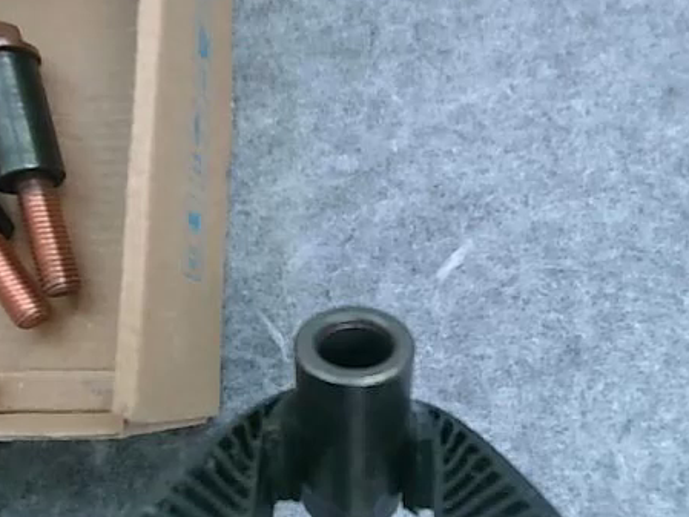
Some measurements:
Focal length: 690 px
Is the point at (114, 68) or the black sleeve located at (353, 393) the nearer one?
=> black sleeve located at (353, 393)
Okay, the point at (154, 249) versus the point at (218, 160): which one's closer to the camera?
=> point at (154, 249)
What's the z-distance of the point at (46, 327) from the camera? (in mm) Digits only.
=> 195
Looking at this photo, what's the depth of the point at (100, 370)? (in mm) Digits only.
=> 191
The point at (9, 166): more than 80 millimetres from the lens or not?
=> Yes.
